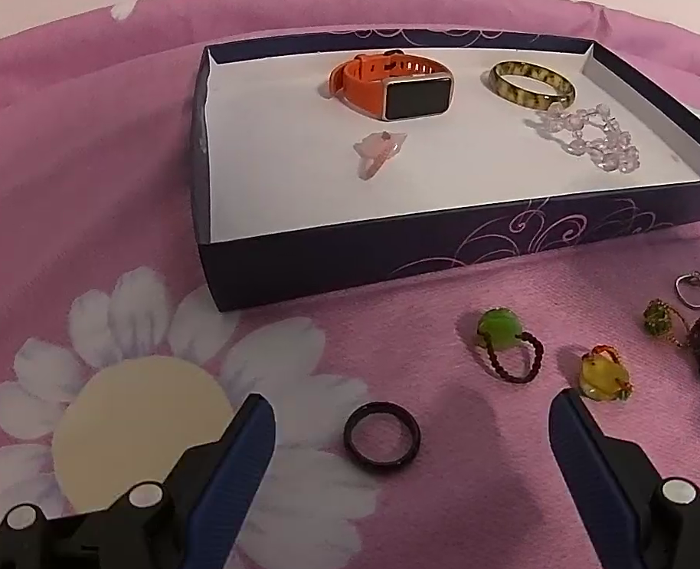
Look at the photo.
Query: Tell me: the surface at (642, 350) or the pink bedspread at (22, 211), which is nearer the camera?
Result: The surface at (642, 350).
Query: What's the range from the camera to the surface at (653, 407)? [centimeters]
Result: ~13.6 cm.
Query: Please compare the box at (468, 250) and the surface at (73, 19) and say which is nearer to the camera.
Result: The box at (468, 250).
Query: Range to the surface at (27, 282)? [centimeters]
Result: ~16.6 cm.
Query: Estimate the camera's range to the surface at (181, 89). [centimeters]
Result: ~26.3 cm.
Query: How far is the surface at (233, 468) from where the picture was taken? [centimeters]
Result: ~9.1 cm.
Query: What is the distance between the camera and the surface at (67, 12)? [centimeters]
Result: ~29.9 cm.
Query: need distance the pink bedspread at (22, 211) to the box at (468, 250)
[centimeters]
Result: ~21.4 cm.
